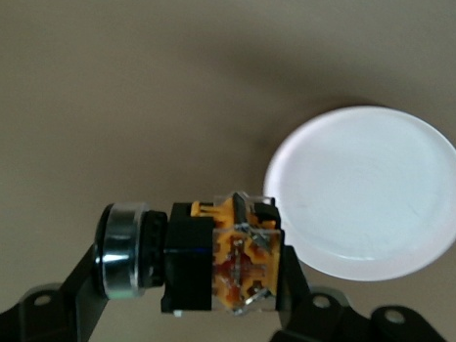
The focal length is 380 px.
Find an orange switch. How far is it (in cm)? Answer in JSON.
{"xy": [218, 255], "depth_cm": 13.2}
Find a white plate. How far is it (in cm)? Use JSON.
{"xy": [375, 192], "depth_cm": 37.1}
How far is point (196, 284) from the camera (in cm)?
13.2
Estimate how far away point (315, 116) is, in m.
0.361
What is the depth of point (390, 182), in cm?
36.4
